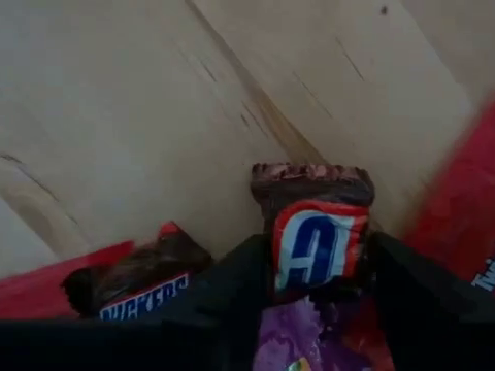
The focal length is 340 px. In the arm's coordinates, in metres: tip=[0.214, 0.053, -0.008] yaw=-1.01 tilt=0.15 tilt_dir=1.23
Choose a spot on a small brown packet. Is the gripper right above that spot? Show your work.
Small brown packet: pixel (315, 232)
Where the gripper would land: (312, 244)
Gap right in the image ≈ 0.000 m
Gap up in the image ≈ 0.009 m
Image right, in the arm's axes = (cos(yaw), sin(yaw)) = (cos(-1.01), sin(-1.01)) = (0.532, -0.847)
Image up, in the arm's axes = (-sin(yaw), cos(yaw)) = (0.847, 0.532)
Move = gap right · image right + gap up · image up = 0.000 · (0.532, -0.847) + 0.009 · (0.847, 0.532) = (0.008, 0.005) m
New position = tip + move = (0.214, 0.053) + (0.008, 0.005) = (0.222, 0.058) m
Length of the move = √(0.008² + 0.005²) = 0.009 m
Lined up (within 0.02 m)? 0.009 < 0.02, so yes
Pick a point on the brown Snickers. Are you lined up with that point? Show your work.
Brown Snickers: pixel (134, 283)
Where the gripper would land: (312, 244)
Gap right in the image ≈ -0.055 m
Gap up in the image ≈ -0.011 m
Image right, in the arm's axes = (cos(yaw), sin(yaw)) = (cos(-1.01), sin(-1.01)) = (0.532, -0.847)
Image up, in the arm's axes = (-sin(yaw), cos(yaw)) = (0.847, 0.532)
Move = gap right · image right + gap up · image up = -0.055 · (0.532, -0.847) + (-0.011) · (0.847, 0.532) = (-0.039, 0.041) m
New position = tip + move = (0.214, 0.053) + (-0.039, 0.041) = (0.175, 0.094) m
Length of the move = √((-0.039)² + 0.041²) = 0.057 m
Lined up (within 0.02 m)? 0.057 ≥ 0.02, so no
